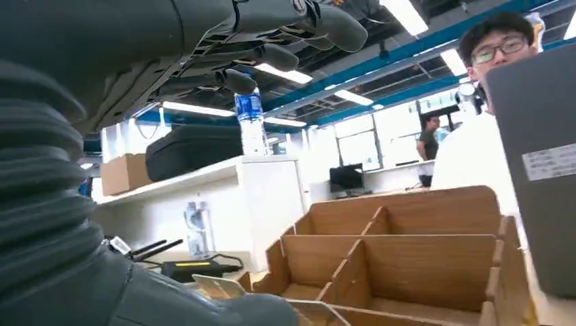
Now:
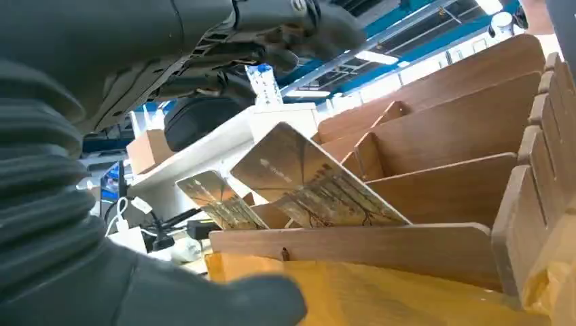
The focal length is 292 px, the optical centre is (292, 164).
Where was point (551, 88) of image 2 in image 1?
[502, 262]
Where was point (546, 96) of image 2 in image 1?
[496, 271]
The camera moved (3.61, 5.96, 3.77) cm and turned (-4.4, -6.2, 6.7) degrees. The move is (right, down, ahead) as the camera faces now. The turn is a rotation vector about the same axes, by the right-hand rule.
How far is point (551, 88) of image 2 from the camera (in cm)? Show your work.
Same point in image 1: (502, 262)
Lens distortion: small
Corrected for the turn = (502, 262) rotated by (4.4, 6.2, -6.7) degrees = (559, 217)
Shift in y = 217 - 88 = 129 px
Pixels from centre = 217 - 164 = 53 px
Depth = (focal length * move down - pixels from centre * move ahead) / shift = (292 * 5.96 - 53 * 3.77) / 129 = (1740.32 - 199.81) / 129 = 1540.51 / 129 = 11.9 cm
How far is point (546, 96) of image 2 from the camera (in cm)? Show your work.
Same point in image 1: (496, 271)
Lens distortion: small
Corrected for the turn = (496, 271) rotated by (4.4, 6.2, -6.7) degrees = (552, 227)
Shift in y = 227 - 96 = 131 px
Pixels from centre = 227 - 164 = 63 px
Depth = (focal length * move down - pixels from centre * move ahead) / shift = (292 * 5.96 - 63 * 3.77) / 131 = (1740.32 - 237.51) / 131 = 1502.81 / 131 = 11.5 cm
